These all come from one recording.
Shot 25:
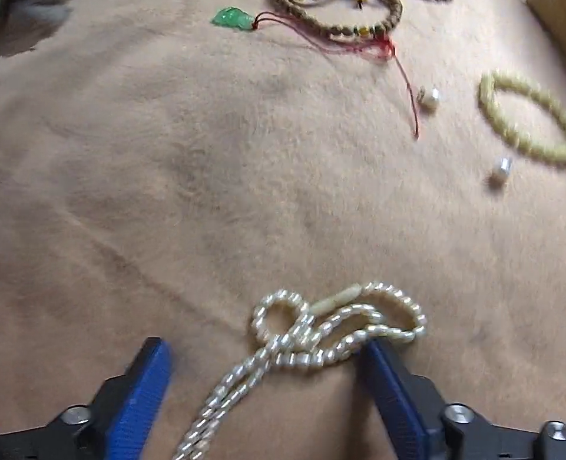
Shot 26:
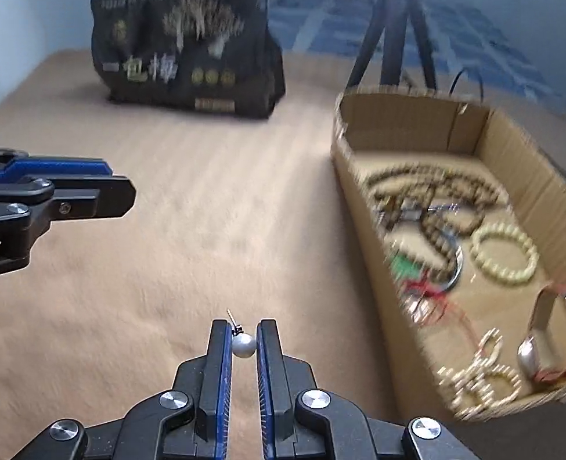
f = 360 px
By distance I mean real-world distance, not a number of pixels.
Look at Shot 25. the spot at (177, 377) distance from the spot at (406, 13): 0.24 meters.
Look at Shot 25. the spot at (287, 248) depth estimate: 0.13 meters.
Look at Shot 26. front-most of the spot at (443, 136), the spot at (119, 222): The spot at (119, 222).
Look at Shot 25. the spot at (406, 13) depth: 0.20 meters.
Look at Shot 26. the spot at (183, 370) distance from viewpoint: 0.09 meters.
